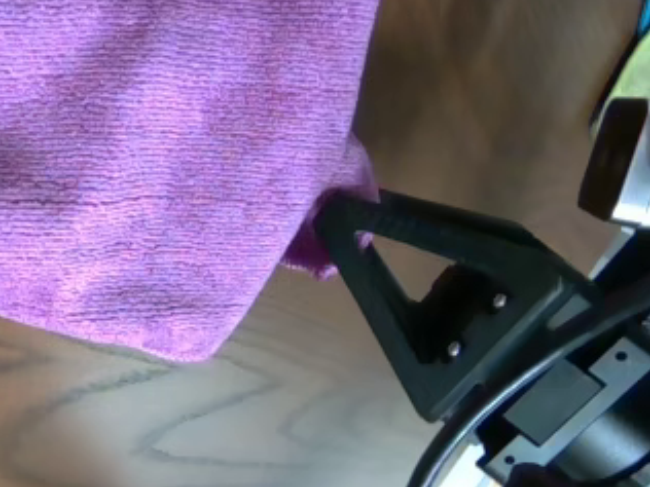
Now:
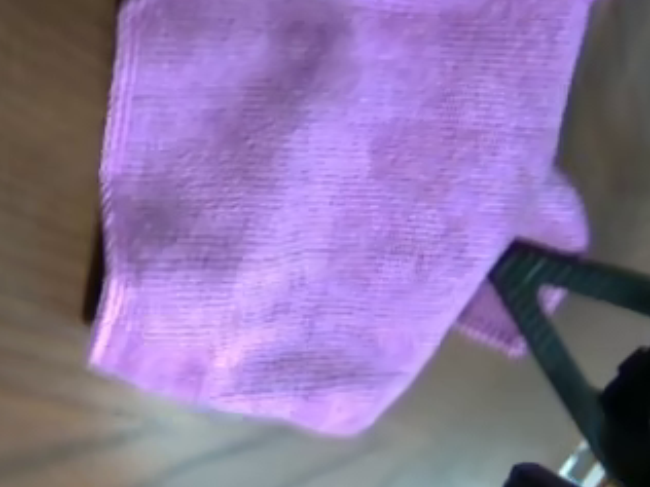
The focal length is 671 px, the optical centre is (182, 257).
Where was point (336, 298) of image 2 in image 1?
[174, 239]
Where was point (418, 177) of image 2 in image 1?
[243, 132]
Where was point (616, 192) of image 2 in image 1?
[503, 155]
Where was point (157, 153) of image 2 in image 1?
[3, 109]
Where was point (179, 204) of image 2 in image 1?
[23, 154]
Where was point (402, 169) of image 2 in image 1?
[230, 126]
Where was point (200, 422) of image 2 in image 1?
[84, 355]
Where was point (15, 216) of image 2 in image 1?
out of view
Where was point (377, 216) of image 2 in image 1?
[208, 166]
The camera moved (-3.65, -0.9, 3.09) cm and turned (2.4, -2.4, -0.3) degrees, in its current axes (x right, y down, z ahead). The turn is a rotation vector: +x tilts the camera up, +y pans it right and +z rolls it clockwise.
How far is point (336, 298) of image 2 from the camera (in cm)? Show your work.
Same point in image 1: (174, 239)
Lens distortion: small
Without the rotation = (174, 239) rotated by (-2.4, 2.4, 0.3) degrees = (202, 267)
Parallax in x = 202 - 336 = -134 px
Pixels from centre = 202 - 182 = 20 px
Depth = (focal length × move right - pixels from centre × move ahead) / parallax = (671 × (-3.65) - 20 × 3.09) / (-134) = (-2449.15 - 61.8) / (-134) = -2510.95 / (-134) = 18.7 cm
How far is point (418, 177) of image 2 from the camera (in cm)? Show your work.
Same point in image 1: (243, 132)
Lens distortion: small
Without the rotation = (243, 132) rotated by (-2.4, 2.4, 0.3) degrees = (272, 161)
Parallax in x = 272 - 418 = -146 px
Pixels from centre = 272 - 182 = 90 px
Depth = (focal length × move right - pixels from centre × move ahead) / parallax = (671 × (-3.65) - 90 × 3.09) / (-146) = (-2449.15 - 278.1) / (-146) = -2727.25 / (-146) = 18.7 cm
